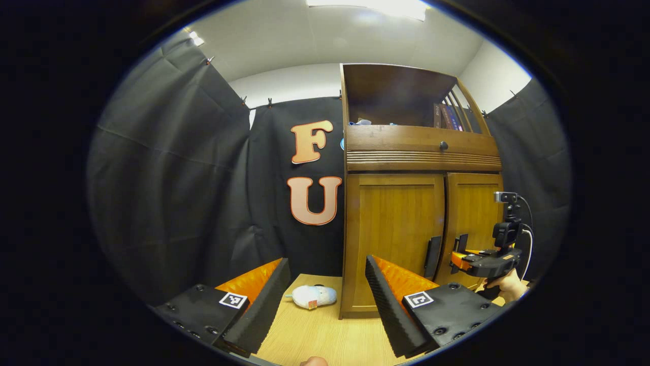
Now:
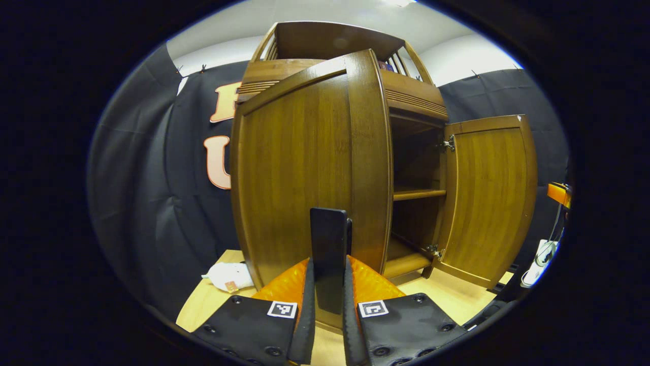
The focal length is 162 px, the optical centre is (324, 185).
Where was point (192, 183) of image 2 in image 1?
[273, 215]
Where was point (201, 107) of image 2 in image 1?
[278, 145]
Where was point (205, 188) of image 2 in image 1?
[286, 221]
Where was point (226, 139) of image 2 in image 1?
[310, 181]
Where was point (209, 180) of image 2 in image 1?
[292, 215]
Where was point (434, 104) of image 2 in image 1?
[491, 156]
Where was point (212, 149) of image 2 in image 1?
[295, 188]
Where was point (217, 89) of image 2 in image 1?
[293, 129]
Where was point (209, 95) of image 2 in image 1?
[284, 133]
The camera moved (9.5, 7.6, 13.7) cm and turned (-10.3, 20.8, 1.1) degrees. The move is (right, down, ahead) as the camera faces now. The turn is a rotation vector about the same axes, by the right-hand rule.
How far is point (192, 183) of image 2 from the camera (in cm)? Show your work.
Same point in image 1: (273, 215)
Lens distortion: too large to triangulate
Depth by eye ≈ 71.0 cm
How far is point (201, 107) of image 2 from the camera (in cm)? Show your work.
Same point in image 1: (278, 145)
Lens distortion: too large to triangulate
Depth by eye ≈ 66.0 cm
